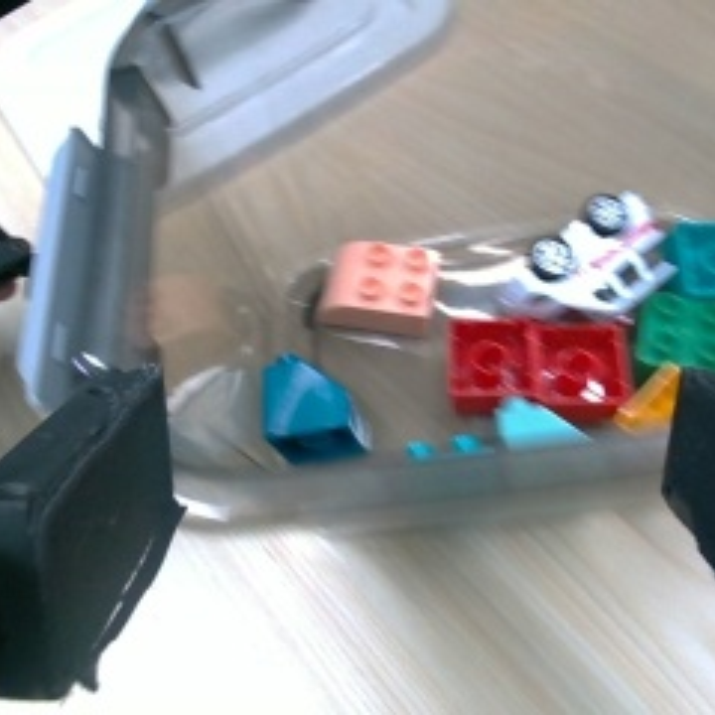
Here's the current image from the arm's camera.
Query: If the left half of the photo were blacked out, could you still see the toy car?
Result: Yes.
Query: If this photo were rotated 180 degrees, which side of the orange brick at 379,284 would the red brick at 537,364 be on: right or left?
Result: Left.
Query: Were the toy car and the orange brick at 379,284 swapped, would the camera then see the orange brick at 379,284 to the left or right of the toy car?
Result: Right.
